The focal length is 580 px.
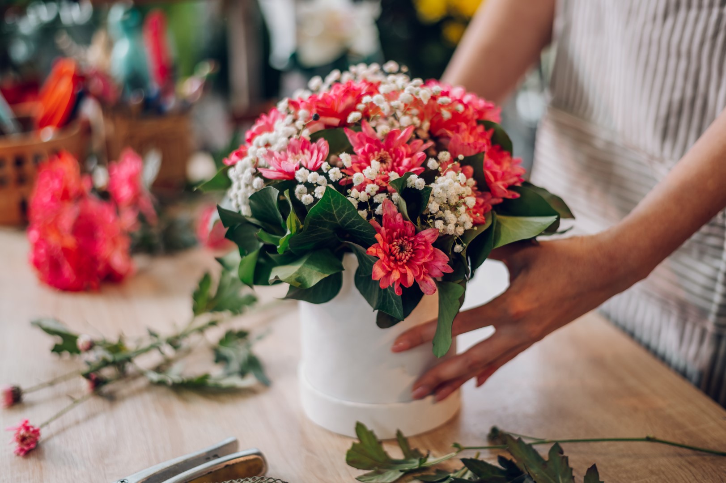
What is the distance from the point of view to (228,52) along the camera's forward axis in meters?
1.84

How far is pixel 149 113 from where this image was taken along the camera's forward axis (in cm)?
127

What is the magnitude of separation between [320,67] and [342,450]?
45.3 inches

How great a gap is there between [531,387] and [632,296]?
0.28 meters

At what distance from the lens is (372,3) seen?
5.43ft

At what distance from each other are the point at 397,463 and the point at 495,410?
0.55 feet

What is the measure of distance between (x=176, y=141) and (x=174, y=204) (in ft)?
0.47

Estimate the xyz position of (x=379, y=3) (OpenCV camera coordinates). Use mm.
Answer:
(41, -606, 1476)

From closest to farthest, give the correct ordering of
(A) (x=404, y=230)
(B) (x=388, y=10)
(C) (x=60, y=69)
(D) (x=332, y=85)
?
(A) (x=404, y=230) < (D) (x=332, y=85) < (C) (x=60, y=69) < (B) (x=388, y=10)

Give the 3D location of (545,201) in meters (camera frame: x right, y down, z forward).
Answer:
(0.18, -0.04, 0.58)

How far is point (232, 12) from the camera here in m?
1.57

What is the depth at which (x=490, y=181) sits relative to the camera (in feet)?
1.85

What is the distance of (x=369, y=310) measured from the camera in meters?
0.59

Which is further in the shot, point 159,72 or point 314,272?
point 159,72

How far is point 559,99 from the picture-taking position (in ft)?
3.31

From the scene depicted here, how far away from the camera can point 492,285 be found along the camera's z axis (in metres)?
0.97

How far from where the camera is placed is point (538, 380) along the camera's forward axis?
0.76 meters

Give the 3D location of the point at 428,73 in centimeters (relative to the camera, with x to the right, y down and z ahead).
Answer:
(17, -43, 148)

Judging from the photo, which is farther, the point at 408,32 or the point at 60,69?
the point at 408,32

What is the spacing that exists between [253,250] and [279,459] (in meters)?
0.23

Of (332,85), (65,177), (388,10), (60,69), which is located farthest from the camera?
(388,10)

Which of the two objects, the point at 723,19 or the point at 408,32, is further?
the point at 408,32

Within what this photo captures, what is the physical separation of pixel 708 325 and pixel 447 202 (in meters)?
0.48
